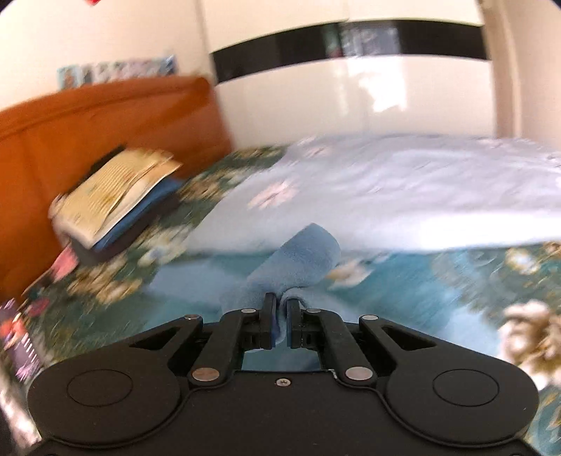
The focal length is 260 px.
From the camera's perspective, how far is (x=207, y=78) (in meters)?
1.497

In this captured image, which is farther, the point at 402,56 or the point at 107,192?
the point at 402,56

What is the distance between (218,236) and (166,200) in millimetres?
430

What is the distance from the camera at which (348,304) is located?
38.4 cm

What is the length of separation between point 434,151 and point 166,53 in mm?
1629

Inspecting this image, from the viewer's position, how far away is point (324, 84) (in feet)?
5.177

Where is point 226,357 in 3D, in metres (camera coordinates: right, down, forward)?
(-0.015, 0.033, 0.062)

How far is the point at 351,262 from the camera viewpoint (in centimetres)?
47.4

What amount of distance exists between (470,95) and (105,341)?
2.212 m

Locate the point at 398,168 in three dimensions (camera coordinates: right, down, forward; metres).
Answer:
(0.340, -0.198, 0.717)

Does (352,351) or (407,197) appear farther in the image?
(407,197)

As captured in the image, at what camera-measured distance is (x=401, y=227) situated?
0.452 metres

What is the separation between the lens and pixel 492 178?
54.7 cm

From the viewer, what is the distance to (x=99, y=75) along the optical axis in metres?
0.843

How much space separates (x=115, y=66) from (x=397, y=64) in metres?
1.719

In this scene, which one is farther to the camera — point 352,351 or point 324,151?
point 324,151

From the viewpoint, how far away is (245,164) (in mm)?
1313

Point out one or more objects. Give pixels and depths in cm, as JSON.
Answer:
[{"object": "orange headboard", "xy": [105, 122], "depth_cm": 79.7}]
